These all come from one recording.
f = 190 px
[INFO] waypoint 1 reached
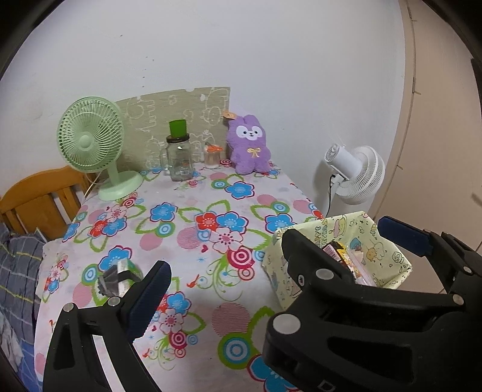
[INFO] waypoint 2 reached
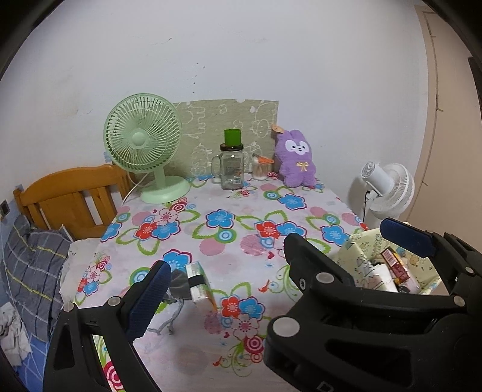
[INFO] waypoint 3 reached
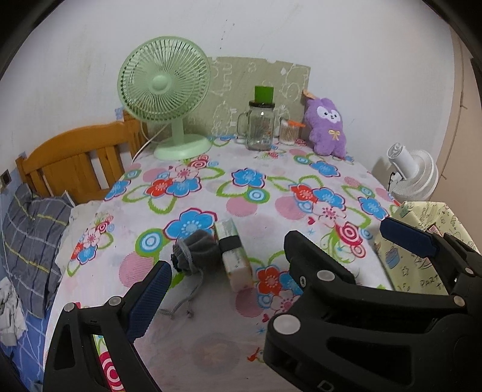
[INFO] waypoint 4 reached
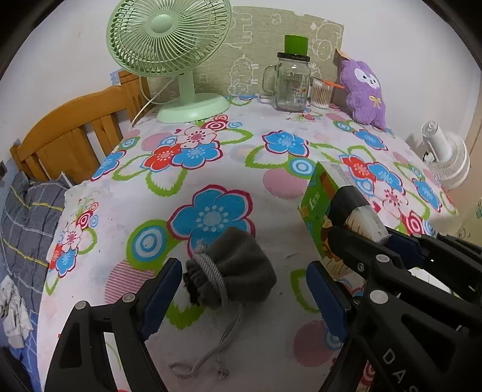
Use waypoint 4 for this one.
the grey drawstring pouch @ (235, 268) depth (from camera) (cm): 11.0
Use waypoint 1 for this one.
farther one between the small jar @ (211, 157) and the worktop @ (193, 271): small jar
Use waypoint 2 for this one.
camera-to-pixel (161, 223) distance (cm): 43.9
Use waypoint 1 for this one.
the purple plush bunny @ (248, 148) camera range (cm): 57.1
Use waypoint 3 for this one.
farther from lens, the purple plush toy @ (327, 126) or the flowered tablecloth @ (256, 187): purple plush toy
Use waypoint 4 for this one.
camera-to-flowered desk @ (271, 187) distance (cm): 20.5
